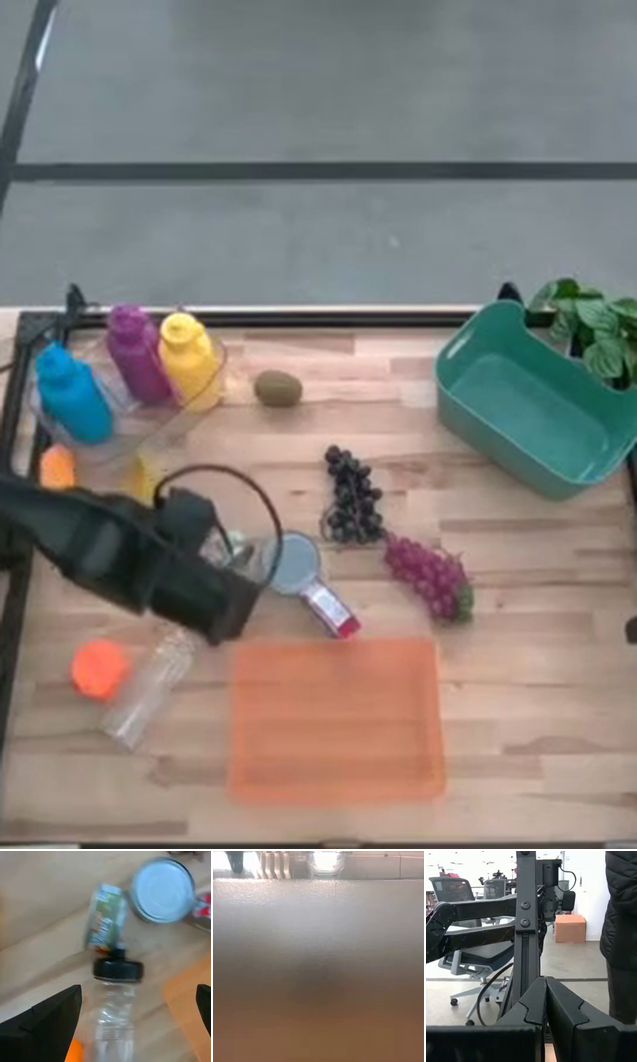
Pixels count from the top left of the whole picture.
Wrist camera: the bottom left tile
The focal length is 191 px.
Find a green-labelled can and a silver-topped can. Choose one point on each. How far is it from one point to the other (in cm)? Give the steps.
Green-labelled can: pixel (107, 915), depth ≈ 19.8 cm
Silver-topped can: pixel (162, 889), depth ≈ 25.3 cm
Difference in the image plane ≈ 8.3 cm
Depth difference = 25.3 − 19.8 = 5.5 cm
Straight-line distance = √(difference in the image plane² + depth difference²) = √(8.3² + 5.5²) = 10.0 cm
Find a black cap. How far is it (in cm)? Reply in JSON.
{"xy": [118, 971], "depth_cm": 22.4}
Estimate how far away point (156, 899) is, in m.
0.253
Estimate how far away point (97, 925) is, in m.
0.200
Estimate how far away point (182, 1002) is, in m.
0.296
